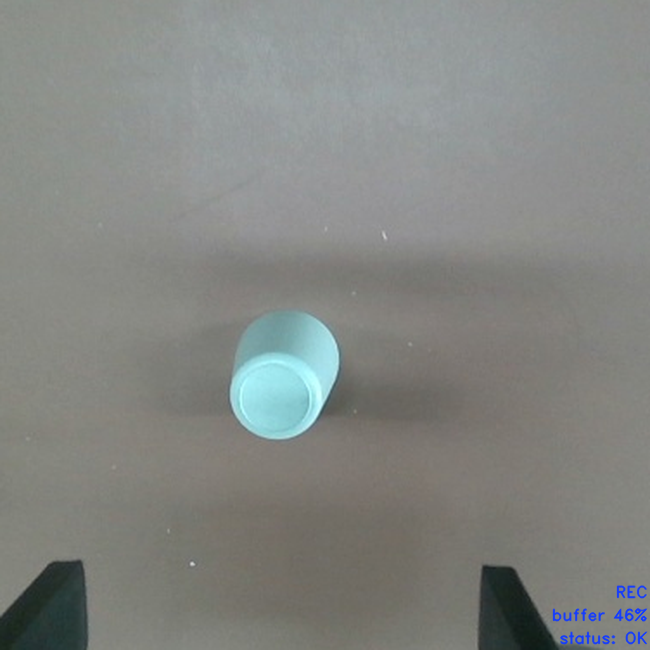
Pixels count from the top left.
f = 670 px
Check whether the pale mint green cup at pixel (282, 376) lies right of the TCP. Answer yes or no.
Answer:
No.
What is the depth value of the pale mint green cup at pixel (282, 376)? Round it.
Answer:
Along the camera's viewing axis, the pale mint green cup at pixel (282, 376) is 40 cm out.
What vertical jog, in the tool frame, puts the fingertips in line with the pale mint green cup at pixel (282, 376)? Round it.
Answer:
To bring the jaws onto the pale mint green cup at pixel (282, 376) vertically in the wrist view, the gripper should travel 1 cm up.
